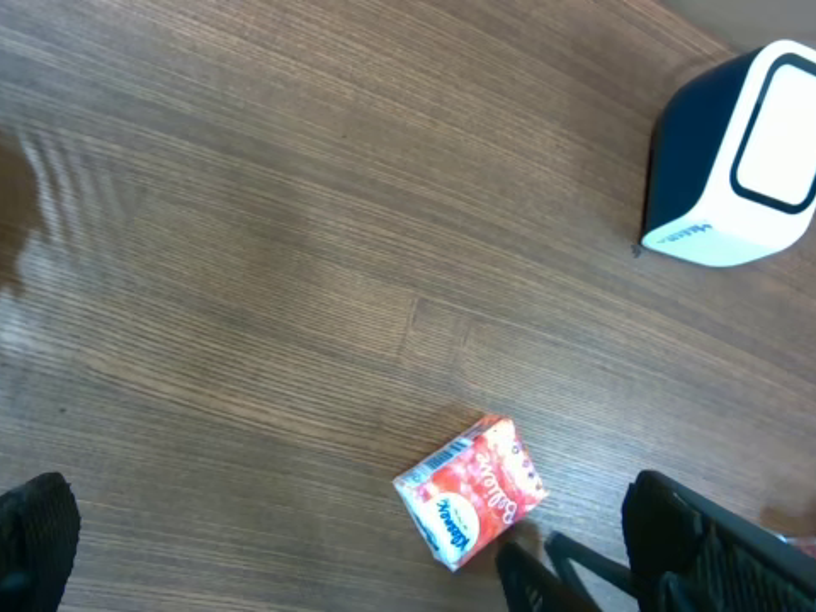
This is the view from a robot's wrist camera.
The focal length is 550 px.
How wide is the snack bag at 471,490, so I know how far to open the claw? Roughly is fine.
8 cm

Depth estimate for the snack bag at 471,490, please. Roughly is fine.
31 cm

